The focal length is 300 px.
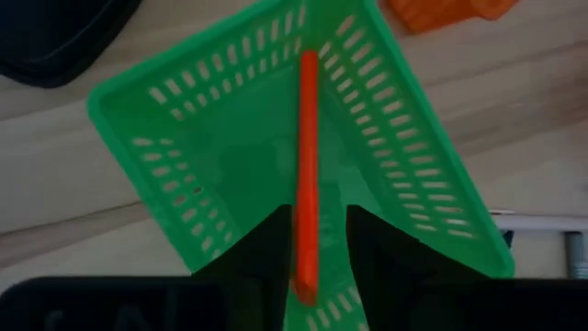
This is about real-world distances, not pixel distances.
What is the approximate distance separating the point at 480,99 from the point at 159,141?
19.2cm

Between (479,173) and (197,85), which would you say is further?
(479,173)

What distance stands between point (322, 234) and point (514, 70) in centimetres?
16.7

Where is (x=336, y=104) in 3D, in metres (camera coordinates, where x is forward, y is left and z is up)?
(0.168, -0.023, 0.036)

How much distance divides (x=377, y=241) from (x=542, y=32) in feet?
0.718

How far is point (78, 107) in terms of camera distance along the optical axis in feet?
0.496

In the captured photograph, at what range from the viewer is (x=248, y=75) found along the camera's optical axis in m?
0.152

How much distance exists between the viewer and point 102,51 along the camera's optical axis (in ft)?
0.500

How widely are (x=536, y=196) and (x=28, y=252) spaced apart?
30.3 cm

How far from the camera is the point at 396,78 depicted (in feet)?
0.406

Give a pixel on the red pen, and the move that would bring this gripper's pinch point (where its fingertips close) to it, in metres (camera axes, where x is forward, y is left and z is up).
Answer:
(308, 175), offset (0.028, 0.004, 0.016)

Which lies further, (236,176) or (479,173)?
(479,173)

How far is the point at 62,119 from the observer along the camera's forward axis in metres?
0.150

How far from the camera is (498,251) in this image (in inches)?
5.03

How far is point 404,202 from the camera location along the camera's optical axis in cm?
16.7

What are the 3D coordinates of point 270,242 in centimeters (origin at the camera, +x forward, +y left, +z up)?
(7.4, 0.6, -1.8)

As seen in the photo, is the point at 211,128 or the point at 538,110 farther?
the point at 538,110

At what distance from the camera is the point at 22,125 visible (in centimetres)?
14.7
